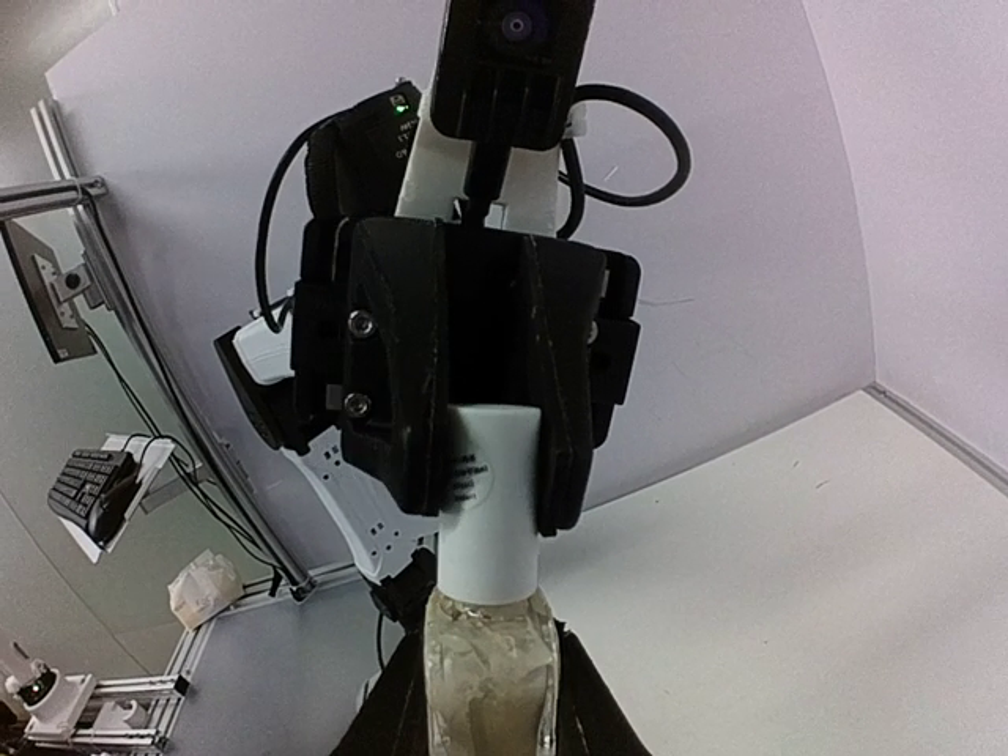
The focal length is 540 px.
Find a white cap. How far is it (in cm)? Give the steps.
Pixel: (489, 542)
Opposite edges: (487, 604), (491, 405)
Size in pixels = sqrt((491 - 487)^2 + (604 - 405)^2) = 199 px
Actual size: about 3.1 cm
Distance = focal length * actual size / size in pixels = 540 * 3.1 / 199 = 8.4 cm
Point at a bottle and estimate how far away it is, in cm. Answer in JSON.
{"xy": [492, 644], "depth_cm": 7.4}
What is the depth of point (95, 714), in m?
0.678
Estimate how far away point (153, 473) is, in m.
0.605
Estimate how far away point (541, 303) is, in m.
0.112
